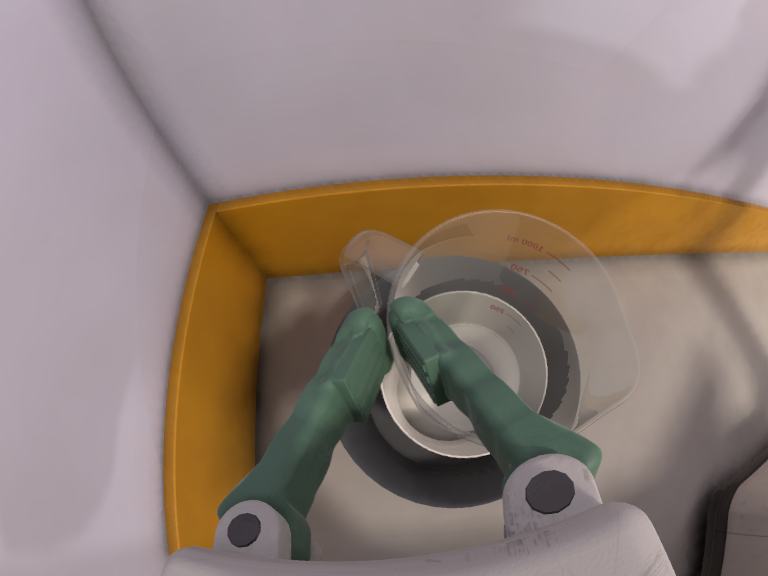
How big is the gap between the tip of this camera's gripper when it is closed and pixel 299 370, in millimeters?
301

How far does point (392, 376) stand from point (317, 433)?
24.9 cm

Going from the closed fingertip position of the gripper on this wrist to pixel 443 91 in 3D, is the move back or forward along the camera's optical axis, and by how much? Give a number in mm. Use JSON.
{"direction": "forward", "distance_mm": 85}

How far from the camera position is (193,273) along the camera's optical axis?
280 millimetres

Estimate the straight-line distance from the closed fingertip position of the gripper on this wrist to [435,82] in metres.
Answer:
0.20

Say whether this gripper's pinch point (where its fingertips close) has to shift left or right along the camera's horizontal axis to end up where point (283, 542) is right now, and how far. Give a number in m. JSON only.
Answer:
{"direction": "left", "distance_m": 0.024}

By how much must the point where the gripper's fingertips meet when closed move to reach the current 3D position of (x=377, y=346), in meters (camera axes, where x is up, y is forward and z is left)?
(-0.005, -0.014, 0.005)

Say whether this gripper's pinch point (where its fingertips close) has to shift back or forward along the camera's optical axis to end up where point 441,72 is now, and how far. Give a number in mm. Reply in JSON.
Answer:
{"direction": "forward", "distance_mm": 69}

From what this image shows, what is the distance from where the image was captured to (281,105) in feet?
0.73

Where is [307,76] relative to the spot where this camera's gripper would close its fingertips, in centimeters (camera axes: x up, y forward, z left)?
(18.2, 6.7, 6.2)

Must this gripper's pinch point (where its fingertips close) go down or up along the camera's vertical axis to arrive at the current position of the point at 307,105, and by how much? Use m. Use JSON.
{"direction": "up", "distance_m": 0.170}

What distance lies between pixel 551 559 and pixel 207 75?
30.4cm

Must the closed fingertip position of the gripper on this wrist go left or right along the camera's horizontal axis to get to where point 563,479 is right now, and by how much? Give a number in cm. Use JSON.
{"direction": "right", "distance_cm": 3.0}

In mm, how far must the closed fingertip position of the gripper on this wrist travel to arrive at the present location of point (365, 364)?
27

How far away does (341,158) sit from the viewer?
284mm

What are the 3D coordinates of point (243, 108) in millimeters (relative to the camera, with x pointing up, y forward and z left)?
(152, 220, 119)

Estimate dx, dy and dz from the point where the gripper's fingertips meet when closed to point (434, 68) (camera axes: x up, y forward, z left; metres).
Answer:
(0.187, 0.066, -0.036)

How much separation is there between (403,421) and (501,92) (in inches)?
12.56

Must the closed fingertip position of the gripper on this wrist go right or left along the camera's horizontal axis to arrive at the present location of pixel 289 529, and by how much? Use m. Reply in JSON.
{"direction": "left", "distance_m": 0.025}

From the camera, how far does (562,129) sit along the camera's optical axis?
24.5cm
